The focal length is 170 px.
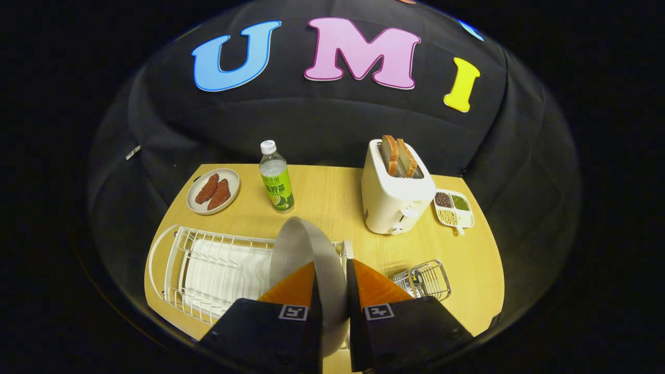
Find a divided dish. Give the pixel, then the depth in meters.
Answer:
(455,207), 0.444 meters

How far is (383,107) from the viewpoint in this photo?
0.47 metres

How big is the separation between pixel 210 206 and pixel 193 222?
8.3 centimetres

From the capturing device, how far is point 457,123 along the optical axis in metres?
0.51

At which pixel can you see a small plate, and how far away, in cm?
[214,191], 42.7 cm

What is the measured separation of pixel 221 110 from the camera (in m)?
0.40

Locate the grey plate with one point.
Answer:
[306,254]

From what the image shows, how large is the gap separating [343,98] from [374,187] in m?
0.33

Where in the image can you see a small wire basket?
[424,280]

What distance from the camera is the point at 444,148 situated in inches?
24.12

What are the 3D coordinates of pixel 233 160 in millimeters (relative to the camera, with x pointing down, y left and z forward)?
(-155, 409, 576)

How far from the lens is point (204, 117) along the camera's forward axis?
1.311 feet

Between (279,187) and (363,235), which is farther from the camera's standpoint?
(363,235)

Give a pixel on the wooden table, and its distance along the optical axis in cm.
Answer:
(322, 197), 47.0 cm

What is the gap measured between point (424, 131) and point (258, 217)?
65.1 cm

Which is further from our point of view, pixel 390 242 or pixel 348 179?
pixel 348 179

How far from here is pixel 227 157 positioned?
56.2 cm

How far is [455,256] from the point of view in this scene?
0.34 metres

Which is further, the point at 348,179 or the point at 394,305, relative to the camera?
the point at 348,179

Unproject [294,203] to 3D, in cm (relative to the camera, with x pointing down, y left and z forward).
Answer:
(2.8, 11.3, 44.4)

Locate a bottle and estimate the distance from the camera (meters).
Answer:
(275, 176), 0.320 meters

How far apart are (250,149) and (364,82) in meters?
0.47

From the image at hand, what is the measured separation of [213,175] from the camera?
47.5 centimetres
